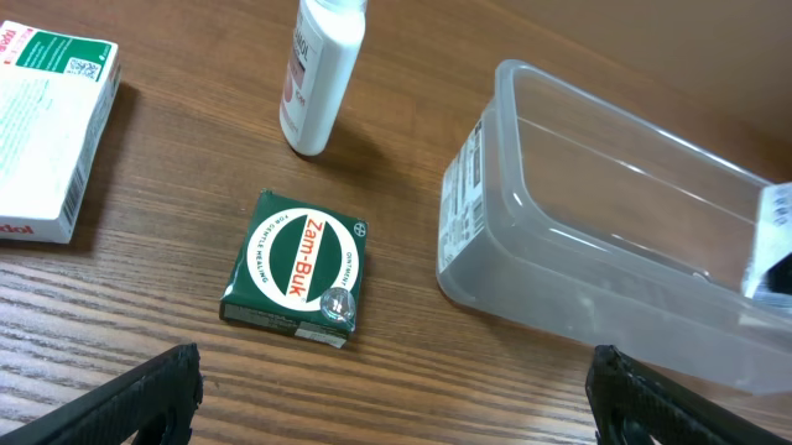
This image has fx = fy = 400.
> How much is the width of the green Zam-Buk box at <292, 291>?
A) 4.0 cm B) 2.7 cm C) 6.0 cm D) 1.8 cm
C) 6.0 cm
> i need the depth for the green Zam-Buk box at <292, 291>
A) 12.8 cm B) 18.8 cm
B) 18.8 cm
